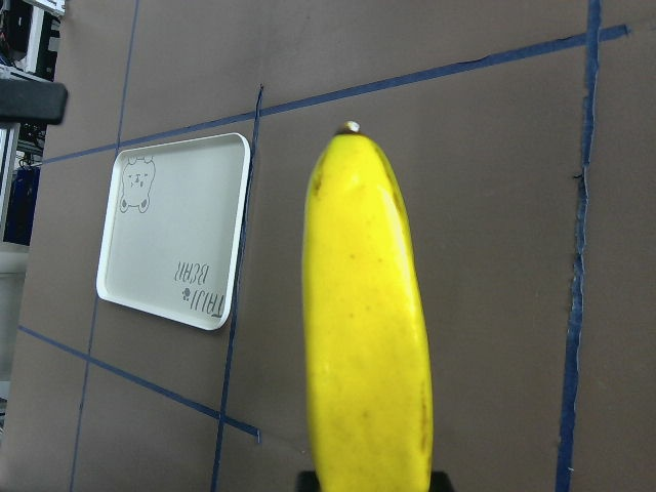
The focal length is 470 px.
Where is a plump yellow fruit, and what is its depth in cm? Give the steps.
Pixel: (370, 399)
Edges: (303, 310), (420, 305)
Size in pixels = √((420 − 303)² + (310 − 305)²) = 117 px
True size ≈ 3.5 cm
Distance = focal length × true size ÷ size in pixels = 470 × 3.5 ÷ 117 = 14.1 cm
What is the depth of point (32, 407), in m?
1.013
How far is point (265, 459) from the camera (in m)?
0.547
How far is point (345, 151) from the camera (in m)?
0.152
